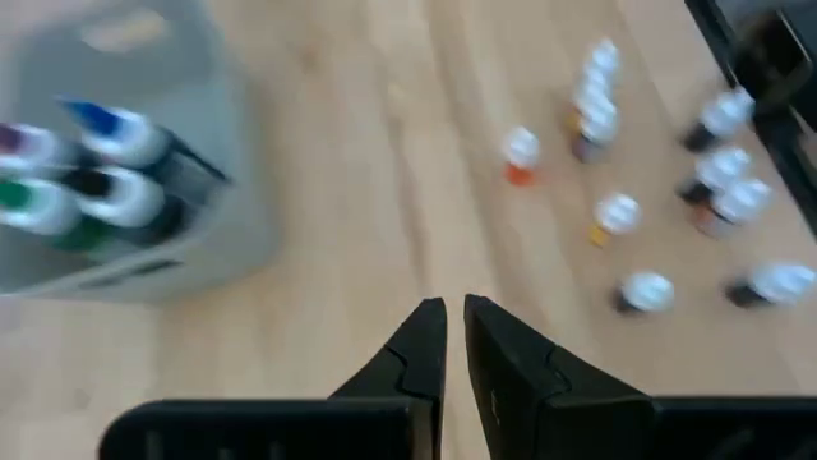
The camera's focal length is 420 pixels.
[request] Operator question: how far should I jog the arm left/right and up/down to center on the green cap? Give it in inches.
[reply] 8.1 left, then 0.2 up
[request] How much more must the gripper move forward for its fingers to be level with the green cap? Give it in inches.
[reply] 4.0
